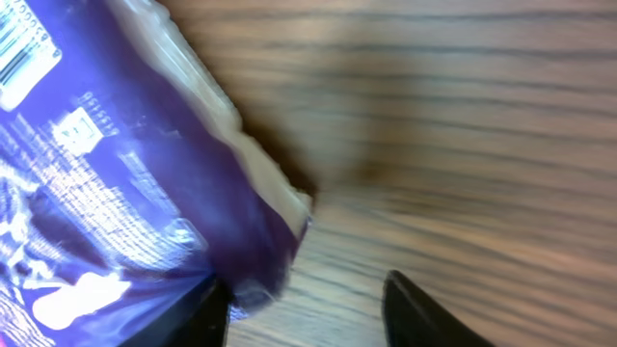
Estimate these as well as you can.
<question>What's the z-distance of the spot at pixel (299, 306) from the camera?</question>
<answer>Approx. 13.9 centimetres.</answer>
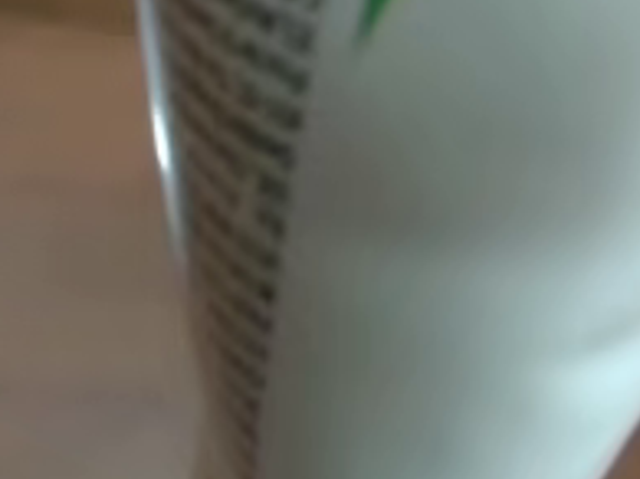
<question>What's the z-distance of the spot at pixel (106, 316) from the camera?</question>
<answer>Approx. 42.6 centimetres.</answer>
